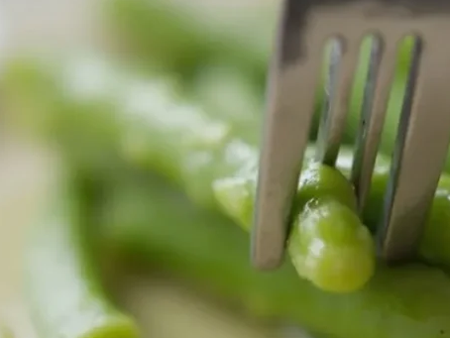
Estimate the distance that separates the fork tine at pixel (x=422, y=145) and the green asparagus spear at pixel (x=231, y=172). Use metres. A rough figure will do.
About 0.04 meters.
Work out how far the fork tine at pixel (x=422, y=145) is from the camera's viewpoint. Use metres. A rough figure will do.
Close to 0.23 meters.
